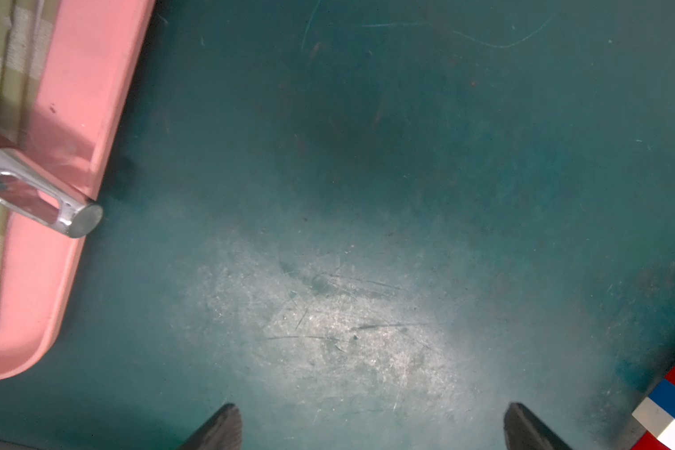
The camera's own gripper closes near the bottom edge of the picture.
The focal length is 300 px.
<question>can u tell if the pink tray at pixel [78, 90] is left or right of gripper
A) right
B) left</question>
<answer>B) left</answer>
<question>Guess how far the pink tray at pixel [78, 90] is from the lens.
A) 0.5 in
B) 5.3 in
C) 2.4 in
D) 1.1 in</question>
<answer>B) 5.3 in</answer>
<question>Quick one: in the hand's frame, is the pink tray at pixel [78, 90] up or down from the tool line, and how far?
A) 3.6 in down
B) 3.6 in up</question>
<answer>B) 3.6 in up</answer>
